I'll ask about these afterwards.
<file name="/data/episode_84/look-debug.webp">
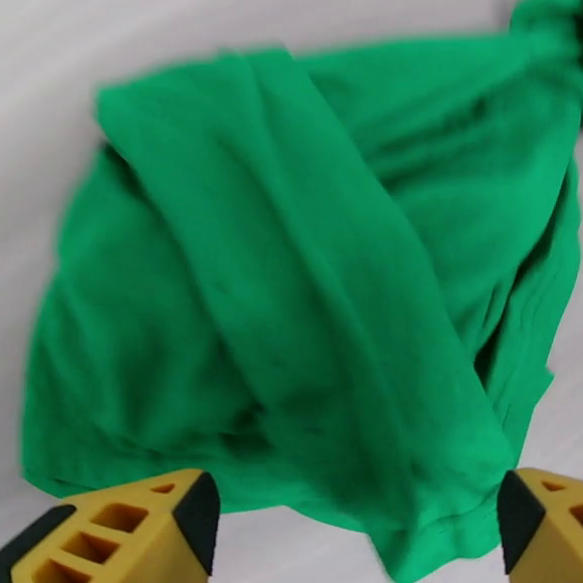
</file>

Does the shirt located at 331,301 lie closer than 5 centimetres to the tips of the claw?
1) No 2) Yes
1) No
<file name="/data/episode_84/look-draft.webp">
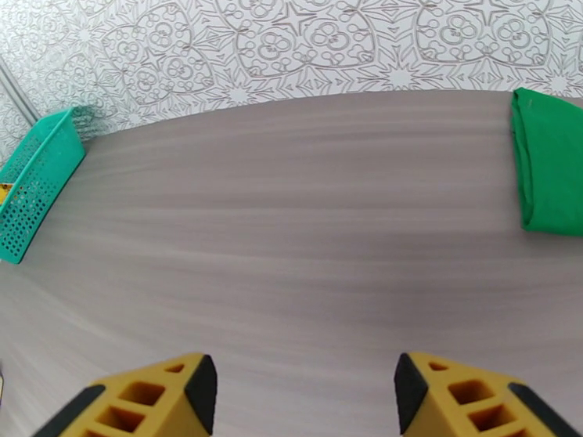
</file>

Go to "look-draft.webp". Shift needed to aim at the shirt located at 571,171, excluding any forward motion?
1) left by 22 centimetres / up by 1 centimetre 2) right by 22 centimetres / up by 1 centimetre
2) right by 22 centimetres / up by 1 centimetre
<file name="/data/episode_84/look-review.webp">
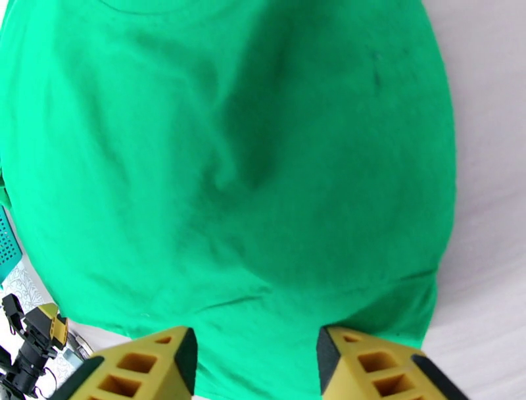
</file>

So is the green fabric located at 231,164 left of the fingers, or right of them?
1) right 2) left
2) left
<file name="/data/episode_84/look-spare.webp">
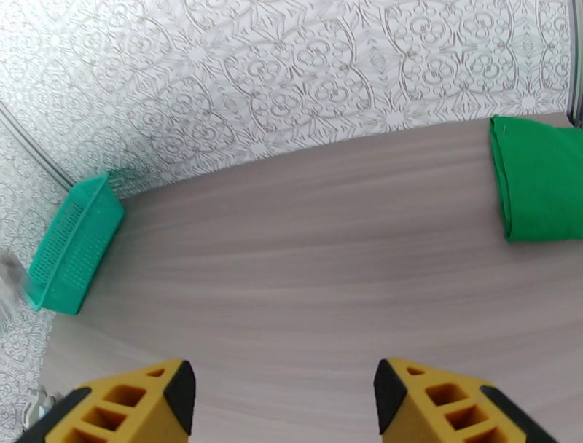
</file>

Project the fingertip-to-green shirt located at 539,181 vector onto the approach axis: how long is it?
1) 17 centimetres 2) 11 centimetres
1) 17 centimetres
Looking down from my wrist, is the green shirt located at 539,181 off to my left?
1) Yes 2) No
2) No
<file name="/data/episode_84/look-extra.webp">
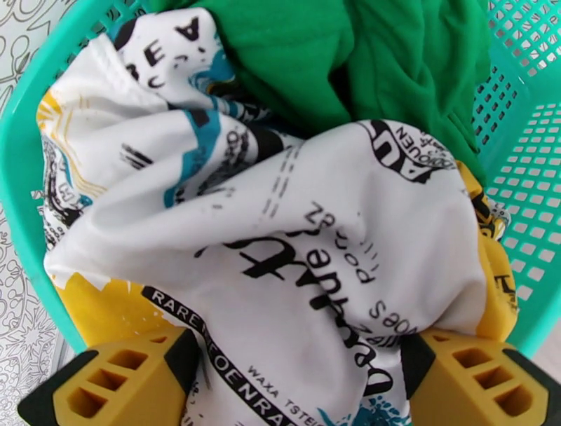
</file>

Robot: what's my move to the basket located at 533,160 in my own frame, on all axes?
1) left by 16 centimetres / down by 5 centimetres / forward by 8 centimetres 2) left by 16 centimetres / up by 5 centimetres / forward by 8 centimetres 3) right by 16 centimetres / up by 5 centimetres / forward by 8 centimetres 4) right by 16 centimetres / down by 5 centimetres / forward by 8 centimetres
3) right by 16 centimetres / up by 5 centimetres / forward by 8 centimetres
